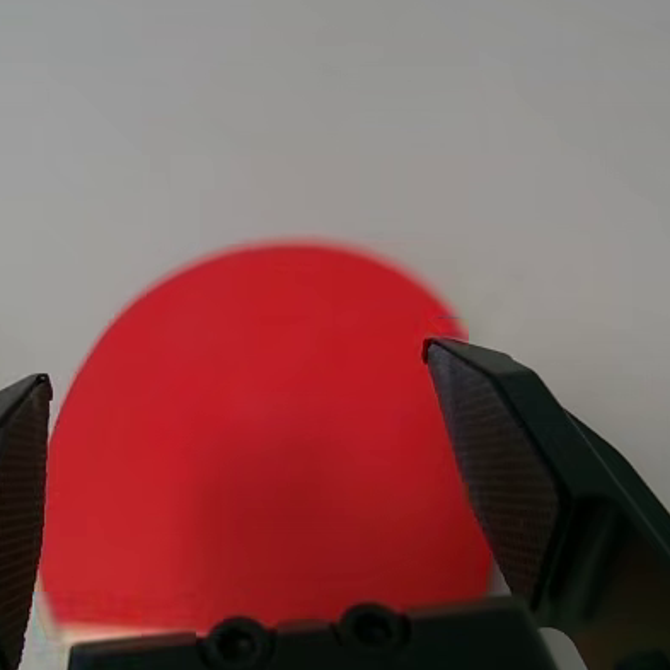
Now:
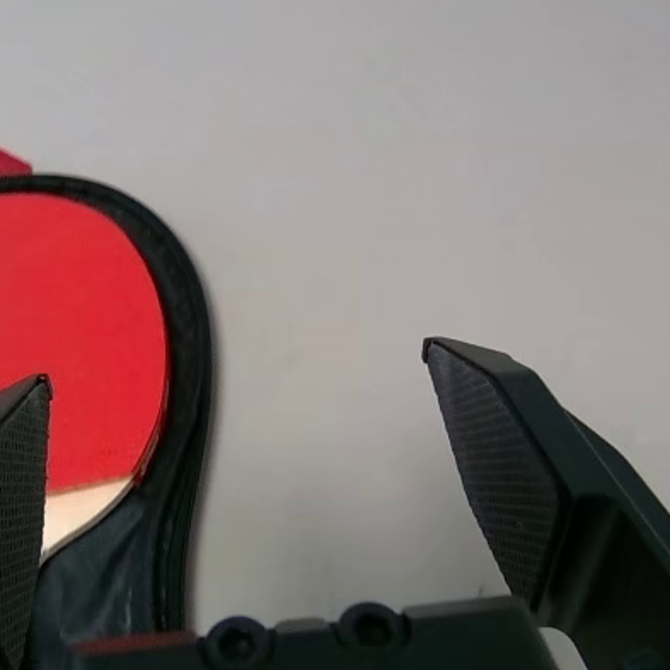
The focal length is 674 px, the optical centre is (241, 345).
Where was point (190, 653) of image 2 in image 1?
on the gripper
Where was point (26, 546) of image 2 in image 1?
on the gripper
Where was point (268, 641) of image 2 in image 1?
on the gripper
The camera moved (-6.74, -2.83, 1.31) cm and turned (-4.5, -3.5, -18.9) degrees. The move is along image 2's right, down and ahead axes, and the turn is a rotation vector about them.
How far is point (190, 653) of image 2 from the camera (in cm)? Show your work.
In image 1: it moves with the camera, so can't triangulate
Depth by eye ≈ 6.2 cm
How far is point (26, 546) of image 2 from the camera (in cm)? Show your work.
In image 1: it moves with the camera, so can't triangulate
Depth by eye ≈ 10.4 cm
